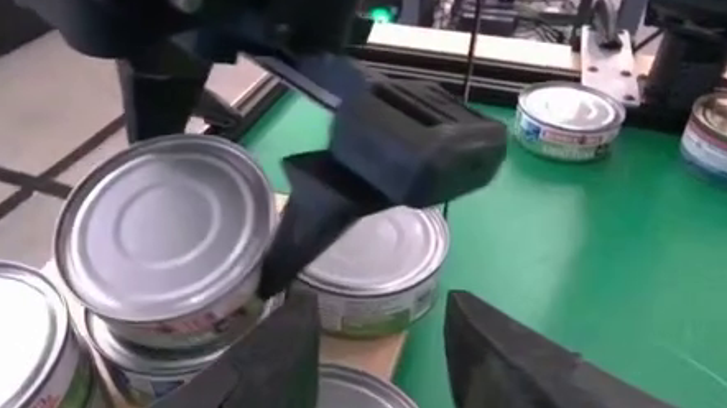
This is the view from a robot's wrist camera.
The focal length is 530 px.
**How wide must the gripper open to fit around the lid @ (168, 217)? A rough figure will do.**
About 83 millimetres, judging by the image.

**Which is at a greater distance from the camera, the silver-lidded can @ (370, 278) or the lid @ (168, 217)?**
The silver-lidded can is deeper.

